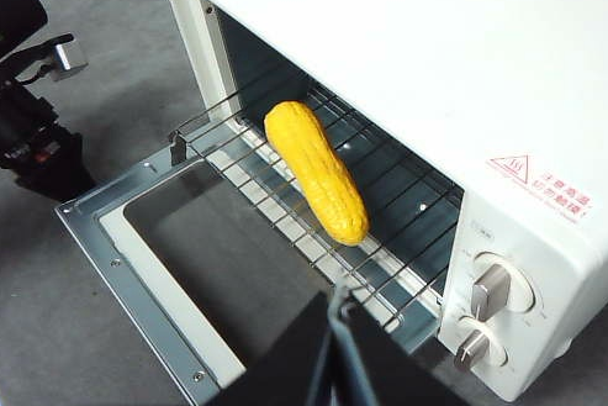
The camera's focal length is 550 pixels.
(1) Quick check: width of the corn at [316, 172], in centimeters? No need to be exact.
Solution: approximately 3 cm
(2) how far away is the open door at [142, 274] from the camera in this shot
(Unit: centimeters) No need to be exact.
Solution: approximately 47 cm
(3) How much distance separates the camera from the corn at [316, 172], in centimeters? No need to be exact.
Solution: approximately 39 cm
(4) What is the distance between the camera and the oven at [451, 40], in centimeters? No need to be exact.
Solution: approximately 33 cm
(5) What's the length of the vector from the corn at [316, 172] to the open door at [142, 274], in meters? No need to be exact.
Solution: approximately 0.19 m
